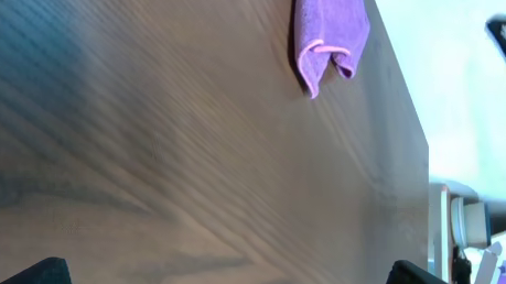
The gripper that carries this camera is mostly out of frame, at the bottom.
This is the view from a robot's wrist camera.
Q1. How far must the arm move sideways so the gripper is aligned with the cloth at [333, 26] (centimetres)? A rough figure will do.
A1. 12 to the right

Q2. What's the along-axis gap between the gripper tips and the cloth (centimetres)? A rough figure will do. Leave out the unit.
A2. 34

